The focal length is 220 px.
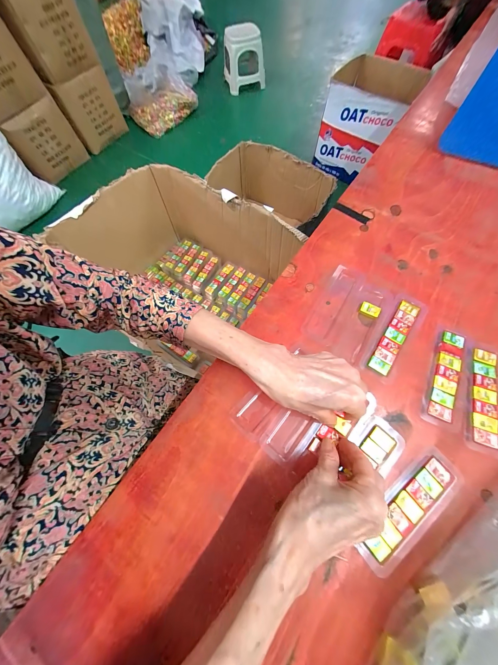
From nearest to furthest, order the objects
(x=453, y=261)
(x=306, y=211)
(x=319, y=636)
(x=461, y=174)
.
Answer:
(x=319, y=636) < (x=453, y=261) < (x=461, y=174) < (x=306, y=211)

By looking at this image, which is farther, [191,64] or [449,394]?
[191,64]

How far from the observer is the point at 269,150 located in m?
1.132

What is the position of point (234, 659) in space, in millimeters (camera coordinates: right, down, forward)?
(-10, 215, 147)

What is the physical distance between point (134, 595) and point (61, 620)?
7.4cm

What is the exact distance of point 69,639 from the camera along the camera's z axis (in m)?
0.214

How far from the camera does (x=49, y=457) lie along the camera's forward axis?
241mm

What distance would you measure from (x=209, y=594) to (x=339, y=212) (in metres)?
0.562

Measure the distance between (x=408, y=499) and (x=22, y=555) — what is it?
400mm

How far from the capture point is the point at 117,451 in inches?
11.22

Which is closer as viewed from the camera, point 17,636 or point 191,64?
point 17,636

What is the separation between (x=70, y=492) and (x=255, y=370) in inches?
9.83

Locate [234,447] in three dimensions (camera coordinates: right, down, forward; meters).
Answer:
(-0.017, 0.138, 0.269)

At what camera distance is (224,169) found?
3.978ft

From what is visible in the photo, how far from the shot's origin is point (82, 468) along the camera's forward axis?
0.258 metres

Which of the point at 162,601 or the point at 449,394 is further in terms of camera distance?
the point at 449,394

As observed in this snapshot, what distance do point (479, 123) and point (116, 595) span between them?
879mm

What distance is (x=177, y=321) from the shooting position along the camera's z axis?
0.250 meters

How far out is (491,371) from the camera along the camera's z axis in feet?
0.939

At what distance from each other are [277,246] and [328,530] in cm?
54.4

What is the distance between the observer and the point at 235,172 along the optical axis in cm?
122.0

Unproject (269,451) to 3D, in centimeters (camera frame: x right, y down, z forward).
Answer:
(2.5, 14.1, 26.6)

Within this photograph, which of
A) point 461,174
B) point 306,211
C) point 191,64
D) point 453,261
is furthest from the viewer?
point 191,64
